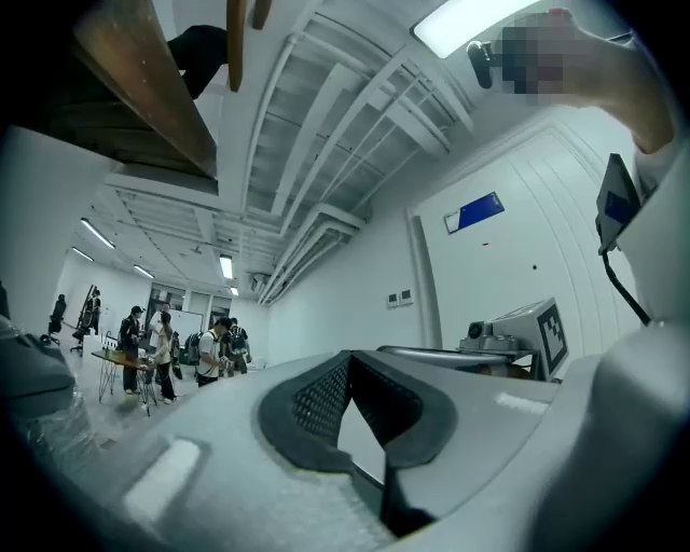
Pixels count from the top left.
(1) Report the depth value at the point at column 215, row 369. (Unit: cm) Leave out the unit.
Solution: 151.4
(2) How far away from the viewer does the point at column 363, row 281 sit, in cm? Leave out the unit.
Solution: 130.6
(3) Tell me the distance from the viewpoint to the point at column 234, row 166. (Unit: cm) Leave out the unit.
Solution: 89.6
